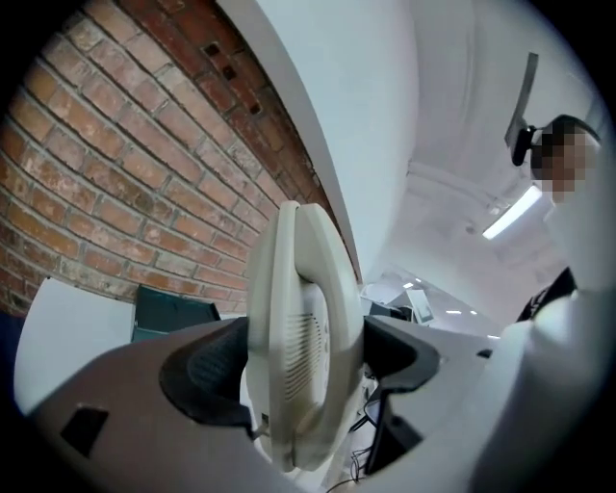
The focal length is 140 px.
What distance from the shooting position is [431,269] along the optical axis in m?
2.598

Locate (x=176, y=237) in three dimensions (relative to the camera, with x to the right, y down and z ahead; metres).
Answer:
(-0.335, -0.024, 0.298)

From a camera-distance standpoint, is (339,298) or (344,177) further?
(344,177)

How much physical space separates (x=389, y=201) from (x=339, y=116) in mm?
1285

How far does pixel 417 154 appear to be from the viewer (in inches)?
61.06

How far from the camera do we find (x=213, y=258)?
40.8 cm

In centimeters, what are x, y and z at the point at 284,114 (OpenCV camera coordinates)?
(-7.2, -40.9, 35.4)

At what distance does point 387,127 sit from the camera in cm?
61.4

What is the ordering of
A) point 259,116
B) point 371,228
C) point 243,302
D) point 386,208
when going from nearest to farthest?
point 259,116
point 243,302
point 371,228
point 386,208

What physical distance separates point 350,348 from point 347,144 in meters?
0.563

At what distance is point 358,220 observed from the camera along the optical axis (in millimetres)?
852

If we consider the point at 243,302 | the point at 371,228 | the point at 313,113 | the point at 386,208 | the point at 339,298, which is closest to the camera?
the point at 339,298

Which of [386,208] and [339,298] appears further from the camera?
[386,208]

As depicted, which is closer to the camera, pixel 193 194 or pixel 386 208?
pixel 193 194

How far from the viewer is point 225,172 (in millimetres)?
330

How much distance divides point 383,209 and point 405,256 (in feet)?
7.363

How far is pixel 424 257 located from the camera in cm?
272.6

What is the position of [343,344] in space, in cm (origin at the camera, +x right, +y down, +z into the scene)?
(1.9, 5.3, 6.9)

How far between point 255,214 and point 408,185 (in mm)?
2798

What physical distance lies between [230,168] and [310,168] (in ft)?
1.061

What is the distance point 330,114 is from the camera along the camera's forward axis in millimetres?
314

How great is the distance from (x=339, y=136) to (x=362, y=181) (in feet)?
1.043

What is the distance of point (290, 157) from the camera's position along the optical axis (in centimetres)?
45.5
